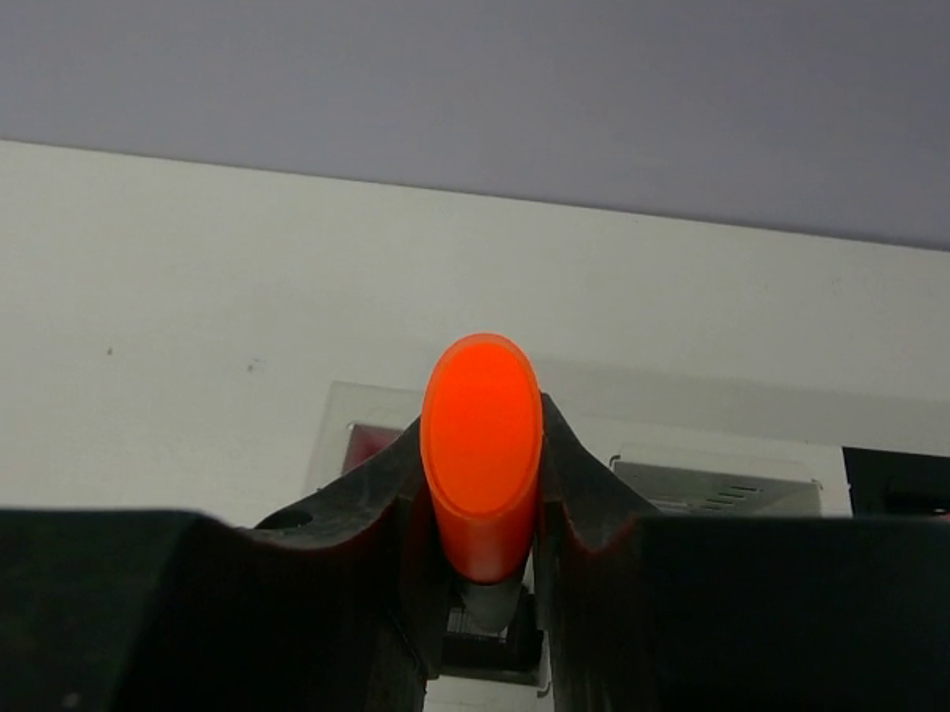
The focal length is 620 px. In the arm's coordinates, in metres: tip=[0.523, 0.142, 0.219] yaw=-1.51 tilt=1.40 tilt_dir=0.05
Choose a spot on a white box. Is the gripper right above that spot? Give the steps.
White box: at (359, 415)
Spot straight below the gripper: (484, 559)
Gap right in the image ≈ -0.046 m
Gap up in the image ≈ 0.024 m
Image right, in the arm's axes = (cos(yaw), sin(yaw)) = (cos(-1.51), sin(-1.51)) = (0.061, -0.998)
Image up, in the arm's axes = (-sin(yaw), cos(yaw)) = (0.998, 0.061)
Move = gap right × image right + gap up × image up = -0.046 × (0.061, -0.998) + 0.024 × (0.998, 0.061) = (0.021, 0.047) m
New position = tip + move = (0.523, 0.142) + (0.021, 0.047) = (0.544, 0.189) m
Length of the move = √(0.021² + 0.047²) = 0.051 m
Lined up (within 0.02 m)? 0.051 ≥ 0.02, so no
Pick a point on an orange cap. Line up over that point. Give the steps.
Orange cap: at (482, 457)
Spot straight below the gripper: (484, 559)
Gap right in the image ≈ -0.003 m
Gap up in the image ≈ -0.028 m (measured in the arm's xy plane; from this camera angle, the point appears above the landing spot)
Image right, in the arm's axes = (cos(yaw), sin(yaw)) = (cos(-1.51), sin(-1.51)) = (0.061, -0.998)
Image up, in the arm's axes = (-sin(yaw), cos(yaw)) = (0.998, 0.061)
Move = gap right × image right + gap up × image up = -0.003 × (0.061, -0.998) + (-0.028) × (0.998, 0.061) = (-0.028, 0.001) m
New position = tip + move = (0.523, 0.142) + (-0.028, 0.001) = (0.495, 0.143) m
Length of the move = √((-0.028)² + 0.001²) = 0.028 m
Lined up to begin with (within 0.02 m)? 0.028 ≥ 0.02, so no
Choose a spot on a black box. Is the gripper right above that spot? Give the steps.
Black box: at (922, 476)
Spot straight below the gripper: (484, 559)
Gap right in the image ≈ 0.158 m
Gap up in the image ≈ 0.009 m
Image right, in the arm's axes = (cos(yaw), sin(yaw)) = (cos(-1.51), sin(-1.51)) = (0.061, -0.998)
Image up, in the arm's axes = (-sin(yaw), cos(yaw)) = (0.998, 0.061)
Move = gap right × image right + gap up × image up = 0.158 × (0.061, -0.998) + 0.009 × (0.998, 0.061) = (0.019, -0.157) m
New position = tip + move = (0.523, 0.142) + (0.019, -0.157) = (0.542, -0.015) m
Length of the move = √(0.019² + (-0.157)²) = 0.158 m
Lined up (within 0.02 m)? 0.158 ≥ 0.02, so no
